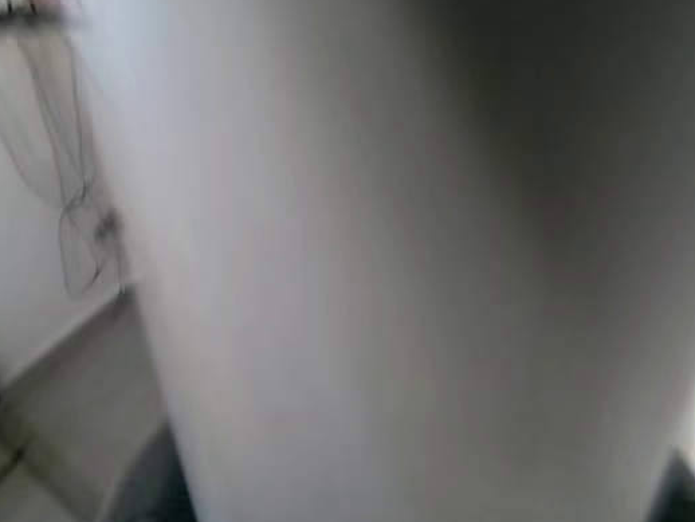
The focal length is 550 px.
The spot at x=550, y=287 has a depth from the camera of 4.7 centimeters.
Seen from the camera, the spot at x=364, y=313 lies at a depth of 4.8 centimeters.
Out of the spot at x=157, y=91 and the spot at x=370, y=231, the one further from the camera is the spot at x=157, y=91.
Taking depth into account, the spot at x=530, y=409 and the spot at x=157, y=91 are 5.6 centimeters apart.
